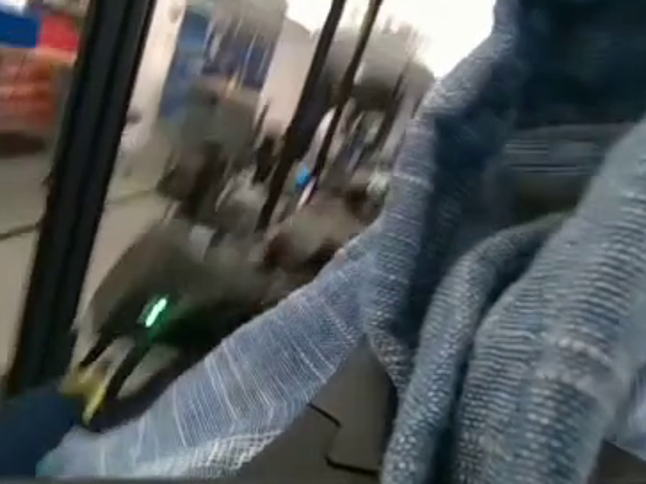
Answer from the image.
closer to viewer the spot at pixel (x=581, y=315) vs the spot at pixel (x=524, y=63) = spot at pixel (x=581, y=315)
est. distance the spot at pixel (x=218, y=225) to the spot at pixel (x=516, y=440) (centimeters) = 216.2
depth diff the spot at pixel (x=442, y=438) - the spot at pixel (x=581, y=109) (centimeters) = -4.9
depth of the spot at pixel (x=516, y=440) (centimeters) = 6.4
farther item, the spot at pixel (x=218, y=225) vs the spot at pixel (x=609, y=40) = spot at pixel (x=218, y=225)
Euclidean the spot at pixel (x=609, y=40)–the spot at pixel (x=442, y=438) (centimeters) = 9.0
